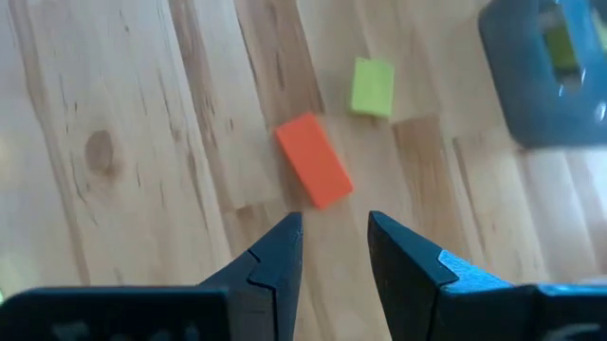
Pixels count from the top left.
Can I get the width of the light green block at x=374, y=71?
28 millimeters.

